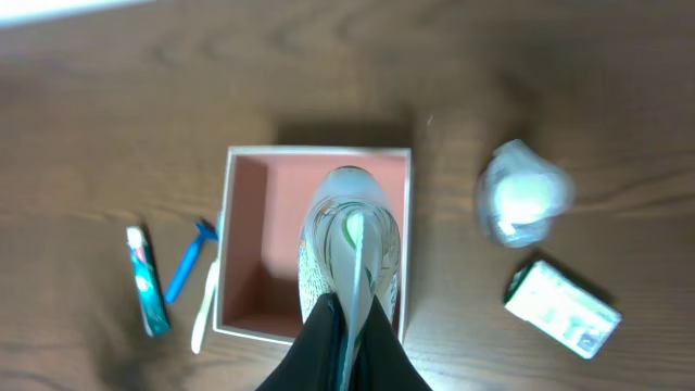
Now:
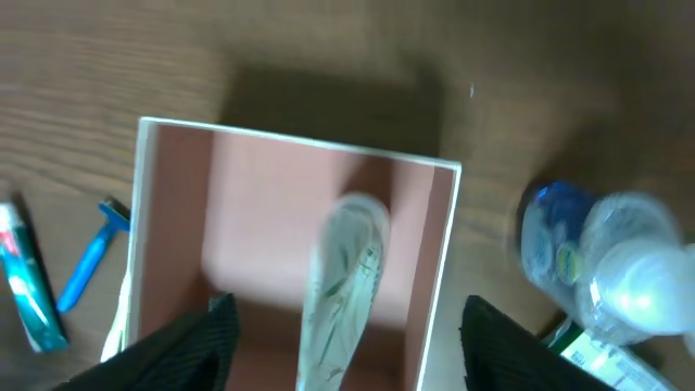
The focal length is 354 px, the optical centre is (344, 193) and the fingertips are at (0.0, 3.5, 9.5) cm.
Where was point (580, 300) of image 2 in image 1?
[499, 222]
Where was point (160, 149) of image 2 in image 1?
[237, 171]
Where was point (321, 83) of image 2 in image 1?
[333, 126]
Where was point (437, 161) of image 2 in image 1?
[396, 150]
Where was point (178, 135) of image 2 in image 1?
[248, 164]
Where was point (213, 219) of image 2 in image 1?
[268, 224]
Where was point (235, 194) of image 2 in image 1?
[282, 206]
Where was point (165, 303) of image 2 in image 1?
[237, 287]
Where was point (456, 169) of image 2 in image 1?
[405, 154]
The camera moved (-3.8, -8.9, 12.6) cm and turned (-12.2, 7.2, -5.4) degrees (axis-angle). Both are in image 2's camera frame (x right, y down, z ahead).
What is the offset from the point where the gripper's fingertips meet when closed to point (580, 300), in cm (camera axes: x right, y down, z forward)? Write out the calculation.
In image 1: (499, 222)
Lens distortion: small
Corrected for the turn = (499, 222) rotated by (12.2, -7.2, 5.4) degrees = (449, 159)
Parallax in y = 159 - 300 = -141 px
Pixels from centre = 159 - 193 = -34 px
Depth = (focal length * move down - pixels from centre * move ahead) / parallax = (354 * (-8.9) - (-34) * 12.6) / (-141) = (-3150.6 - (-428.4)) / (-141) = -2722.2 / (-141) = 19.3 cm
Right of the camera: about 13.1 cm
Down from the camera: about 5.9 cm
From the fingertips = (right, down, depth) - fingertips = (13.1, 5.9, 19.3) - (0.0, 3.5, 9.5) = (13.1, 2.4, 9.8) cm
Between the fingers? no
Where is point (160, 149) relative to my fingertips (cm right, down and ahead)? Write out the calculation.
In image 1: (237, 171)
Lens distortion: small
Corrected for the turn = (237, 171) rotated by (12.2, -7.2, 5.4) degrees = (187, 77)
Parallax in y = 77 - 149 = -72 px
Pixels from centre = 77 - 193 = -116 px
Depth = (focal length * move down - pixels from centre * move ahead) / parallax = (354 * (-8.9) - (-116) * 12.6) / (-72) = (-3150.6 - (-1461.6)) / (-72) = -1689 / (-72) = 23.5 cm
Right of the camera = (x - centre x) * depth / focal length = (160 - 344) * 23.5 / 354 = -12.2 cm
Down from the camera = (y - centre y) * depth / focal length = (149 - 193) * 23.5 / 354 = -2.9 cm
From the fingertips = (right, down, depth) - fingertips = (-12.2, -2.9, 23.5) - (0.0, 3.5, 9.5) = (-12.2, -6.4, 14.0) cm
Between the fingers? no
